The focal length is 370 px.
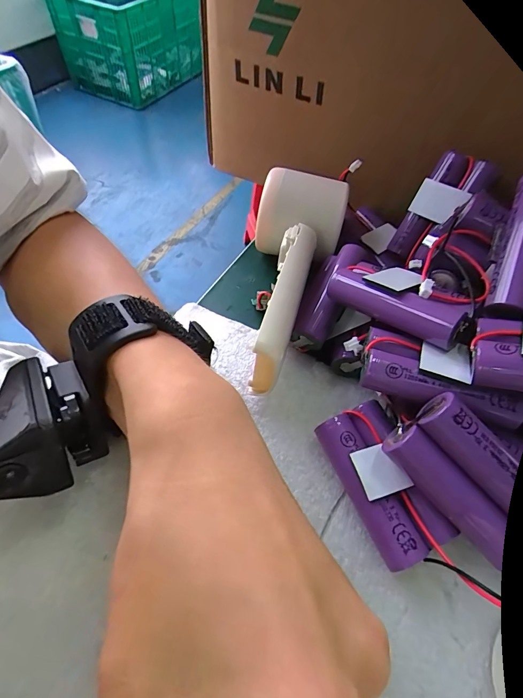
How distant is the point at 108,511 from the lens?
0.166m

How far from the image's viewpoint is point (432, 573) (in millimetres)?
160

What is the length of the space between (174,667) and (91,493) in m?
0.097

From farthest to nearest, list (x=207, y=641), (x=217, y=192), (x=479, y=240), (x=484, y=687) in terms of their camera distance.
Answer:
(x=217, y=192)
(x=479, y=240)
(x=484, y=687)
(x=207, y=641)

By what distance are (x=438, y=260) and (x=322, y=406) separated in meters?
0.097

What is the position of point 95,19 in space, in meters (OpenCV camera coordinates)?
(-0.727, -1.444, 1.615)

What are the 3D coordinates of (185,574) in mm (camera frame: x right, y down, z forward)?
(-20, 58, 95)

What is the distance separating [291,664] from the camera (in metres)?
0.084

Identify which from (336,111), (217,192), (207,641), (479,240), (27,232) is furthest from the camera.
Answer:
(217,192)

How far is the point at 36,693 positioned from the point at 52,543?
0.158 ft

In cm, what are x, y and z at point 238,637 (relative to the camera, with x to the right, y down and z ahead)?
(-0.5, 6.8, 8.7)

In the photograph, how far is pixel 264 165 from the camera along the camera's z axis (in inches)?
12.11

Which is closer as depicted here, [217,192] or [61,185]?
[61,185]

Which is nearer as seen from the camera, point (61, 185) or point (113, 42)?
point (61, 185)

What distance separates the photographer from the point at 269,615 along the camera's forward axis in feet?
0.295

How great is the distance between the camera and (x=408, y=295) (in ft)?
0.560

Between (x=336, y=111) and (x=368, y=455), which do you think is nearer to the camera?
(x=368, y=455)

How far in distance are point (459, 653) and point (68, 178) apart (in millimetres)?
308

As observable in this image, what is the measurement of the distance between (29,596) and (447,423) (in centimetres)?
17.6

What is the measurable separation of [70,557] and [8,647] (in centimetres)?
3.3

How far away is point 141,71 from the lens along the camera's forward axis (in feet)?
6.195

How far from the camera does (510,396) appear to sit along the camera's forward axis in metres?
0.151

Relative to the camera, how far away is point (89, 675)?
0.135 m
